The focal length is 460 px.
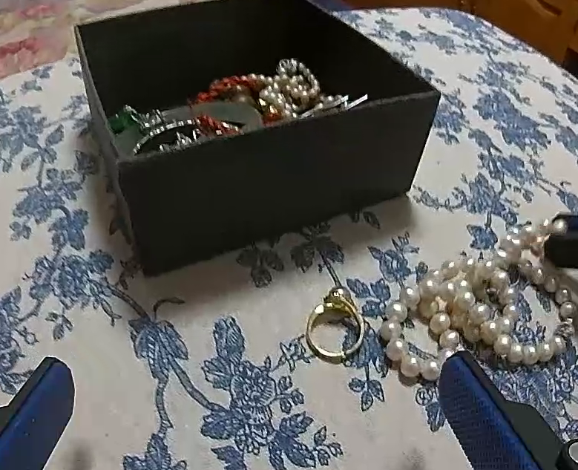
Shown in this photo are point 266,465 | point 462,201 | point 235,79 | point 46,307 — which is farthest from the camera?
point 235,79

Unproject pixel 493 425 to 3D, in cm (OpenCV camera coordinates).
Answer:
(4.4, 4.0, 8.4)

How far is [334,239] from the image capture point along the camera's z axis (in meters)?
0.191

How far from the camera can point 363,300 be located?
0.562 feet

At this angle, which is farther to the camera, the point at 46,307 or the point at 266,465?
the point at 46,307

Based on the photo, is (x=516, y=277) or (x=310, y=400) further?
(x=516, y=277)

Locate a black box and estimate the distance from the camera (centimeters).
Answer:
(259, 179), 15.8 centimeters

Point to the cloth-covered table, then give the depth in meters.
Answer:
(36, 320), 0.149 meters

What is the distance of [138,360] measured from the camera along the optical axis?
145 mm

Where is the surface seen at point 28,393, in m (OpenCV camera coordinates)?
(-0.058, 0.036, 0.087)

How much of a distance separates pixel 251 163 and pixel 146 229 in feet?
0.137

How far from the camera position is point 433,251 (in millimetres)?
191

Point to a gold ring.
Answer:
(333, 331)

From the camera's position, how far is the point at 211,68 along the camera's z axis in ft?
0.811

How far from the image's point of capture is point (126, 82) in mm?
227

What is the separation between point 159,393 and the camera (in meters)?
0.138

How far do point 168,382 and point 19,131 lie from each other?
0.180 meters

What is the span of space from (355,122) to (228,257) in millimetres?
71

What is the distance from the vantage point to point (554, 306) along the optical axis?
0.176m

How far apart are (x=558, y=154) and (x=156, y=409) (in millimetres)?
275

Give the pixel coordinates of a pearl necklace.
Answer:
(474,312)
